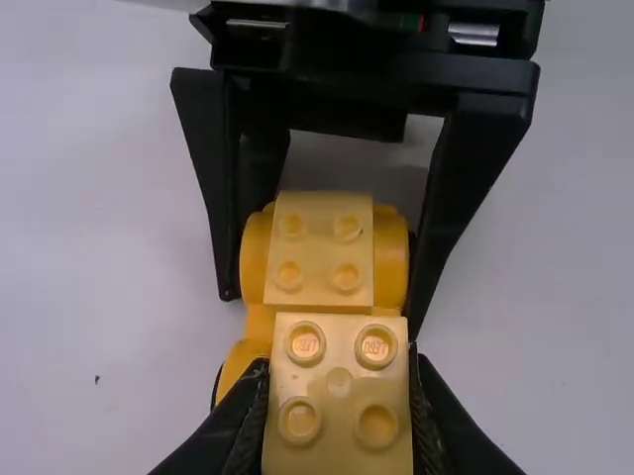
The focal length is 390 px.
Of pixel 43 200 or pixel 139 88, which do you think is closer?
pixel 43 200

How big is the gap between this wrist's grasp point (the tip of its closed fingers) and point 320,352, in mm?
11

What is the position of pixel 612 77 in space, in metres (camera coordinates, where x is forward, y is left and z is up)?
(0.200, -0.150, 0.086)

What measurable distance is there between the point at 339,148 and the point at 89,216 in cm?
12.1

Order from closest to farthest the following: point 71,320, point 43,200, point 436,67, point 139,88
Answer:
1. point 436,67
2. point 71,320
3. point 43,200
4. point 139,88

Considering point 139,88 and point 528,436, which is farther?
point 139,88

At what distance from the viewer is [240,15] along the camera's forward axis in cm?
11.6

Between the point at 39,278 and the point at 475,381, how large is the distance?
0.595 feet

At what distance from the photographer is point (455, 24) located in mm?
103

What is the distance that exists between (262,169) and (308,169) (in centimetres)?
4.3

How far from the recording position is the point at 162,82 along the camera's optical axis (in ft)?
0.717

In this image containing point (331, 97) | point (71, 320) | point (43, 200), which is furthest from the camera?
point (43, 200)

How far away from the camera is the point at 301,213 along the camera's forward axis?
124 millimetres

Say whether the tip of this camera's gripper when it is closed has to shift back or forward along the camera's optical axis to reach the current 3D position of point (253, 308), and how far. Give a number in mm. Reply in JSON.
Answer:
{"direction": "forward", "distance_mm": 30}

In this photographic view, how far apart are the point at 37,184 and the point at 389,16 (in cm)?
18.4

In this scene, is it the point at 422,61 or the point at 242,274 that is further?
the point at 242,274

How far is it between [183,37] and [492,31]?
20.1 centimetres

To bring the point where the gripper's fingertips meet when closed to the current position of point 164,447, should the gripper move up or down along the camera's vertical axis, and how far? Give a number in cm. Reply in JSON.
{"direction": "down", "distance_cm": 3.6}

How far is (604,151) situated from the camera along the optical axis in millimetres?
178

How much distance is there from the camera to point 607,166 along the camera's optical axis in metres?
0.174

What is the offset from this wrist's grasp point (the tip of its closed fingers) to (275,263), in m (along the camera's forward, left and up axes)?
(0.023, 0.016, 0.028)

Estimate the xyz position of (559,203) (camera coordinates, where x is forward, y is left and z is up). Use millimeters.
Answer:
(167, -102, 17)

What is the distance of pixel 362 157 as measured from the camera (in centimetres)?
18.5

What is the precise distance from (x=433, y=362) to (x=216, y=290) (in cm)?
8.8

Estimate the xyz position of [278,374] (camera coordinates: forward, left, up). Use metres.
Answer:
(0.089, 0.011, -0.031)

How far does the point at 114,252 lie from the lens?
0.168 m

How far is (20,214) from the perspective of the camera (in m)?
0.181
